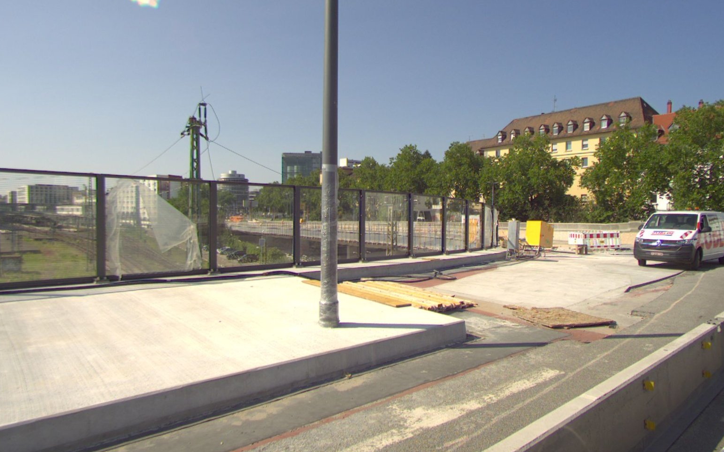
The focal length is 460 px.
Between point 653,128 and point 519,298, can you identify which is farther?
point 653,128

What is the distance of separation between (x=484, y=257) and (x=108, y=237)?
11.6 m

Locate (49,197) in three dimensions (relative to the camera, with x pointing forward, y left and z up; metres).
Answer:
(7.59, 5.09, 0.45)

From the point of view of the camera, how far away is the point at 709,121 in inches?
2282

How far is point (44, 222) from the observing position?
24.8 ft

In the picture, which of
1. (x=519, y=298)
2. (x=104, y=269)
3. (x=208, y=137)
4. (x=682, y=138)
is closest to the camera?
(x=104, y=269)

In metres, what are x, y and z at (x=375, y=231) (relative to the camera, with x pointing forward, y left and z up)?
(51.52, -1.54, -0.53)

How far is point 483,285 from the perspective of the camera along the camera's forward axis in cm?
1042

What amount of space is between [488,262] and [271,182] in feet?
26.5

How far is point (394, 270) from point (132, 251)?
236 inches

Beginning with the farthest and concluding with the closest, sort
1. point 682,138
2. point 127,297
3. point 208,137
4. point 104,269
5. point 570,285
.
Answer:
point 682,138 → point 208,137 → point 570,285 → point 104,269 → point 127,297

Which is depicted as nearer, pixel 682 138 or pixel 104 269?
pixel 104 269

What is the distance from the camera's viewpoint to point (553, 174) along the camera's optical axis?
248 feet

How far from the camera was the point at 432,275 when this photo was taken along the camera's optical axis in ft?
38.4

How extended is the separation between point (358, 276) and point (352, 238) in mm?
46610

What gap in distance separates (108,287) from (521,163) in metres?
76.7

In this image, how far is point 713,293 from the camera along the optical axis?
9293 mm

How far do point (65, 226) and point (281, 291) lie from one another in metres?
3.73

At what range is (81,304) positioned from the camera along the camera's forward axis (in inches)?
247

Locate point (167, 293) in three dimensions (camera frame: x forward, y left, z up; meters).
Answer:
(7.24, 3.02, -1.00)

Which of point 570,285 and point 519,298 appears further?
point 570,285

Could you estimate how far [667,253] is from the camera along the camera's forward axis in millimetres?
15434

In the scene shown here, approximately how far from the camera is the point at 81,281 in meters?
7.89
